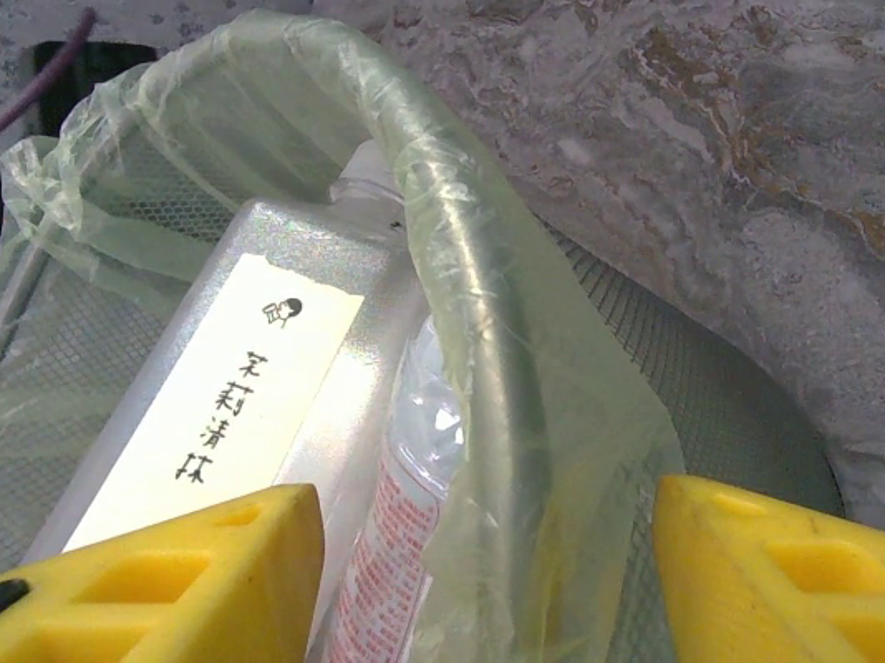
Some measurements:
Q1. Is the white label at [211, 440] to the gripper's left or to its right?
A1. Left.

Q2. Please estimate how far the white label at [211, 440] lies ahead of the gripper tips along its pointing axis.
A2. 1.5 inches.

